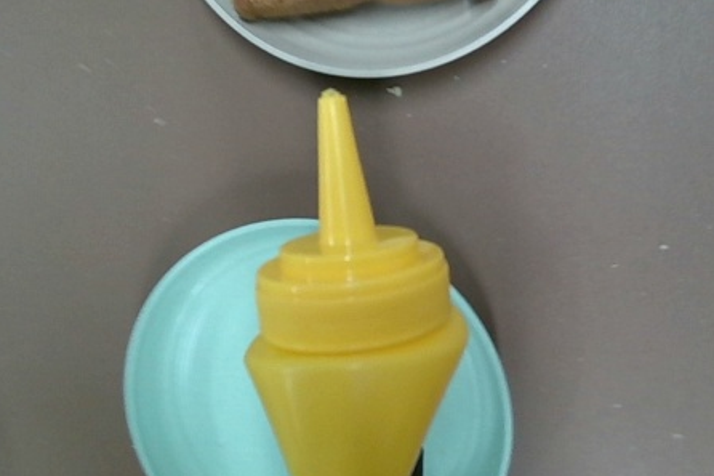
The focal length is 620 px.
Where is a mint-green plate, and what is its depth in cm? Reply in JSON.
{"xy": [205, 446], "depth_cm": 33.7}
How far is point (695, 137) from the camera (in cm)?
27.8
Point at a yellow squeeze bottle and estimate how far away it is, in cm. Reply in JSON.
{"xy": [354, 351], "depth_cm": 10.8}
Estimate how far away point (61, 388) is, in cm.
35.6
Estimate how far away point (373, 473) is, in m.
0.111
